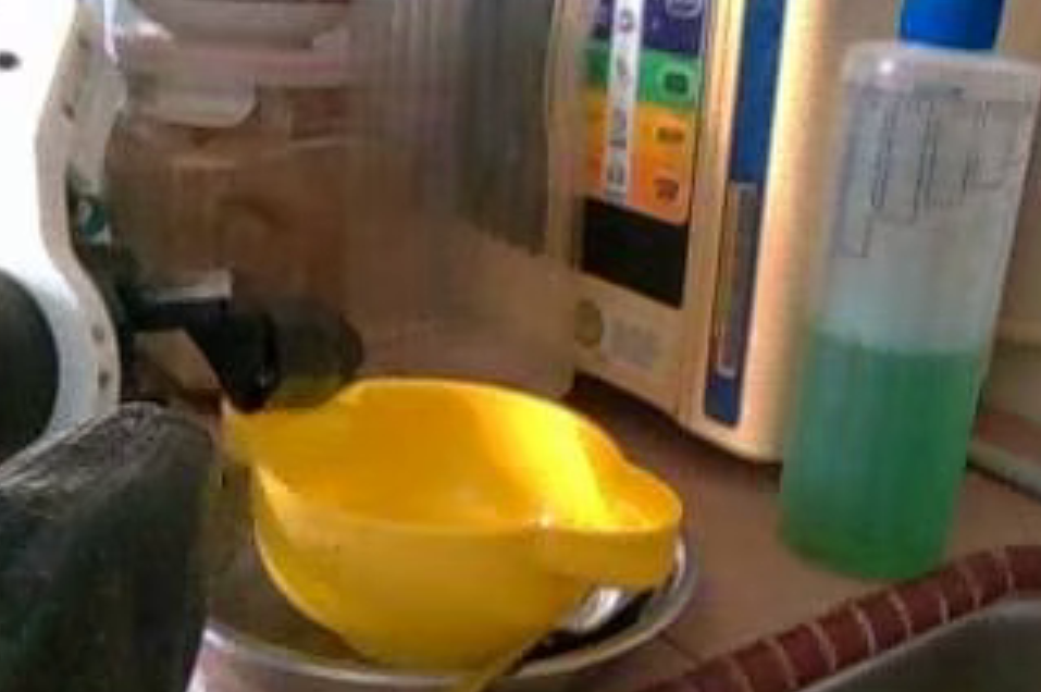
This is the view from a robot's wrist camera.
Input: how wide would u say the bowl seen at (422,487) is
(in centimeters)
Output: 11.0 centimeters
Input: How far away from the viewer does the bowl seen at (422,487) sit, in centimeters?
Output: 41.5 centimeters
